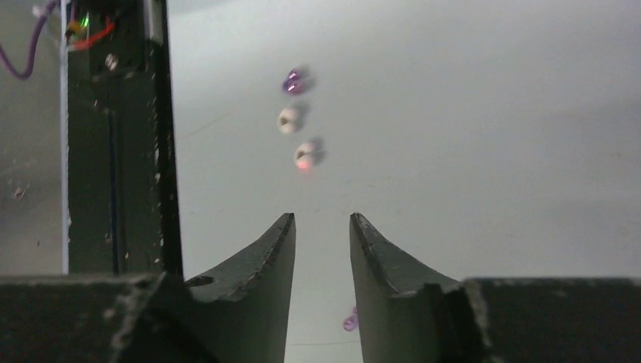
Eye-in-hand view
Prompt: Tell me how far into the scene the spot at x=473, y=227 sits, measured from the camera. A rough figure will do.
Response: About 32 centimeters.

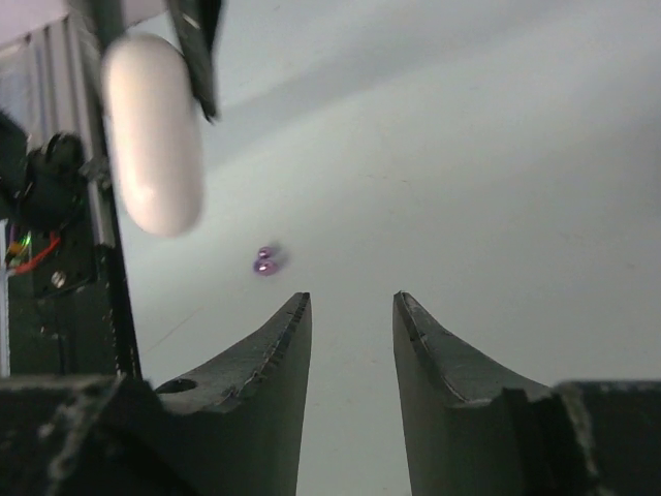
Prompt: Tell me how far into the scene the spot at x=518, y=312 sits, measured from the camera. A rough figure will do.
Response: About 38 centimeters.

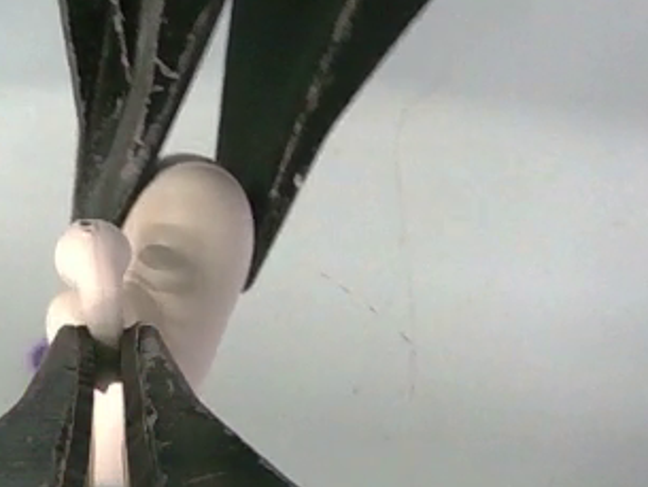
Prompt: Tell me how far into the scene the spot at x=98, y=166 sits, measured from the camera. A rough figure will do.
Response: About 17 centimeters.

